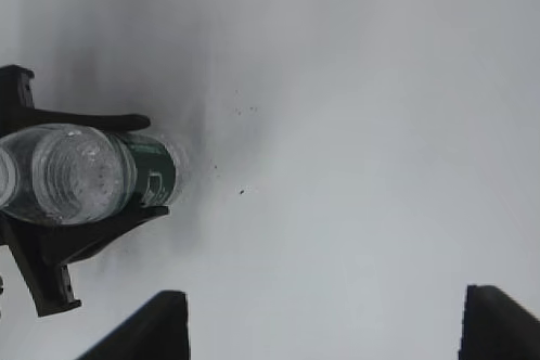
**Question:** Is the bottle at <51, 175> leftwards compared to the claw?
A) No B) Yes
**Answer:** B

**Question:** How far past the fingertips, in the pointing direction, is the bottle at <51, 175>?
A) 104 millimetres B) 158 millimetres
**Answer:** B

